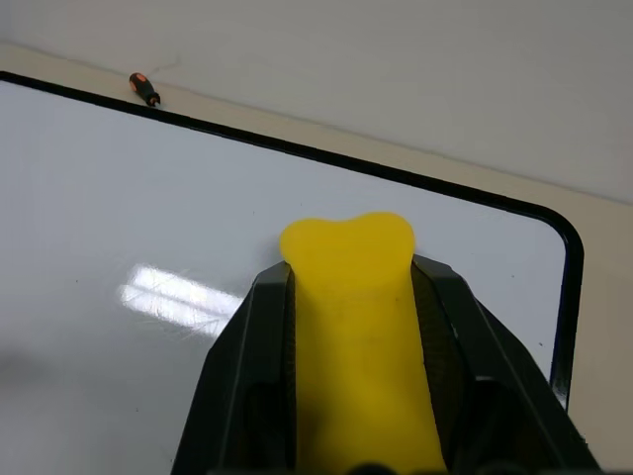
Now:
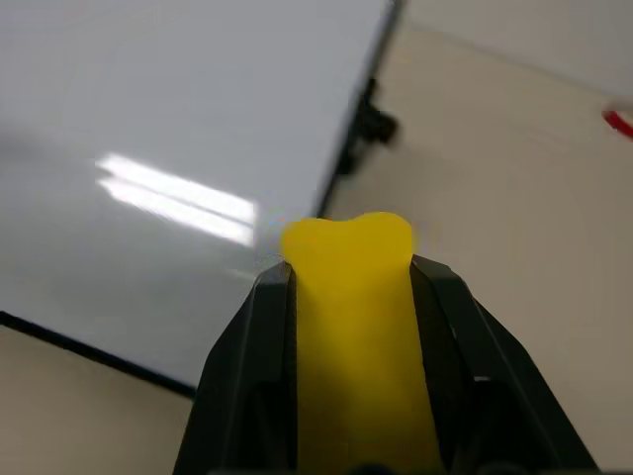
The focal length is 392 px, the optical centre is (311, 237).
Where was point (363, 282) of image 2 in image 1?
moved
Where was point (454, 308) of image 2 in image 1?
on the gripper
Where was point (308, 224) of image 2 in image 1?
moved
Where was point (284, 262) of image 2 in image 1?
on the gripper
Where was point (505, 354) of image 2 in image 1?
on the gripper
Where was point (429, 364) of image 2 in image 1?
on the gripper
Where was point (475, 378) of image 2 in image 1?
on the gripper
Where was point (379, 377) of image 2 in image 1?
moved
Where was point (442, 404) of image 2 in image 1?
on the gripper
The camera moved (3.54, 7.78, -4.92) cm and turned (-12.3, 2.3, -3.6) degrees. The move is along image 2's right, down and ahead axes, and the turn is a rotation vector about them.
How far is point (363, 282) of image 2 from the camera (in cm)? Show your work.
In image 1: it moved, so can't triangulate
Depth ≈ 9.4 cm
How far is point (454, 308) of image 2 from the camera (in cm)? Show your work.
In image 1: it moves with the camera, so can't triangulate
Depth ≈ 7.3 cm
